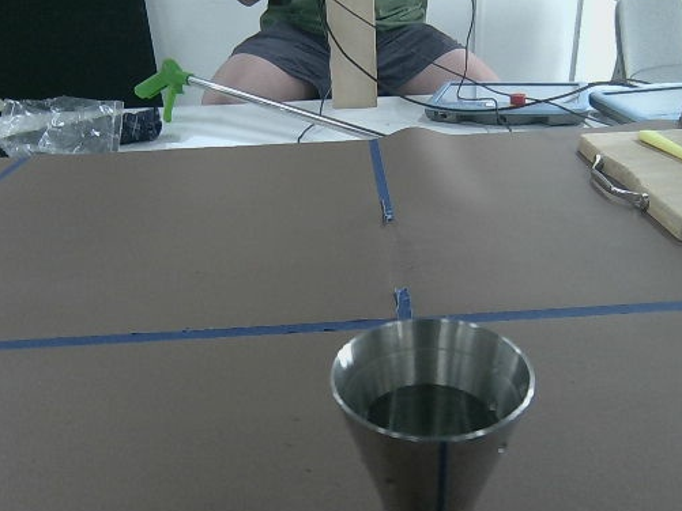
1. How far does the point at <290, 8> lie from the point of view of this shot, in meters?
1.595 m
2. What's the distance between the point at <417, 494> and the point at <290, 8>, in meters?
1.603 m
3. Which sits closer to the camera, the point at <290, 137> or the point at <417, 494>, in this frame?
the point at <417, 494>
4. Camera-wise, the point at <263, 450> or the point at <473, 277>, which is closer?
the point at <263, 450>
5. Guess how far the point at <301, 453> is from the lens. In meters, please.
0.289 m
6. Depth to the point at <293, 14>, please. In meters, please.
1.590 m
